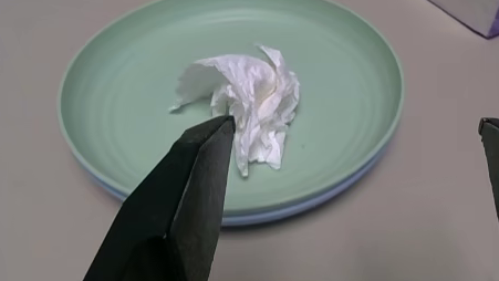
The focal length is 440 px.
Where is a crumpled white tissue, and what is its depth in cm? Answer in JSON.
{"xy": [246, 99], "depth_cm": 20.2}
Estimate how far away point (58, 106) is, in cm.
20.9
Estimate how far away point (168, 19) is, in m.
0.294
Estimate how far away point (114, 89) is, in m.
0.243
